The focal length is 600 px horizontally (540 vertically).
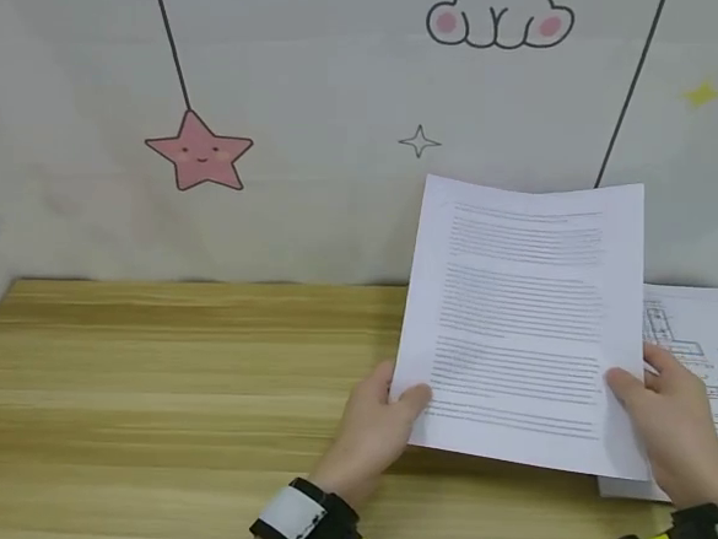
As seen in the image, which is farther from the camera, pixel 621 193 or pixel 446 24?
pixel 621 193

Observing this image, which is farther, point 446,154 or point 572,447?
point 446,154

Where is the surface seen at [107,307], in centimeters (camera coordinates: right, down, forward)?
(-29.6, 5.0, 69.6)

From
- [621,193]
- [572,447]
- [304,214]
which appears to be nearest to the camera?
[572,447]

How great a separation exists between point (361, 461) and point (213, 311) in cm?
32.0

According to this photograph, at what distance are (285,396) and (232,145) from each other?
0.280 m

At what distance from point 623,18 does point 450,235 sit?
0.241 meters

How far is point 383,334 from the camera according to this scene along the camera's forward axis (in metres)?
0.664

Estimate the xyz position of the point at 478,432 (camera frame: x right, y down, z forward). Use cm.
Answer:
(10.0, 15.2, 50.0)

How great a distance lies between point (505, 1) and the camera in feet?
1.645

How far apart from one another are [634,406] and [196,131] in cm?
46.7

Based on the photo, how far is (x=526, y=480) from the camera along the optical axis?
20.81 inches

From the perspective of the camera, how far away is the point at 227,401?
58.5cm

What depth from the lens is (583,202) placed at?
58.1cm

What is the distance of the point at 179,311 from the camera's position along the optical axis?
0.694 m

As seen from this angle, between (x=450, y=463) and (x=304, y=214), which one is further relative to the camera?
(x=304, y=214)

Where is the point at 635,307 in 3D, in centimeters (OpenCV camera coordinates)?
(23.9, 3.7, 52.9)

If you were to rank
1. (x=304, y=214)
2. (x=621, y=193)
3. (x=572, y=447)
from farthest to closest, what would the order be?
(x=304, y=214), (x=621, y=193), (x=572, y=447)

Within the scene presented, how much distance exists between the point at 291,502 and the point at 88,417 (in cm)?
27.2

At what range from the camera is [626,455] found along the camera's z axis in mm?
486

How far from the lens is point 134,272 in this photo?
0.738 metres

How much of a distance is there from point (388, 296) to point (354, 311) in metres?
0.055

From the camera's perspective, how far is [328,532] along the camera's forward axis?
40.6 centimetres
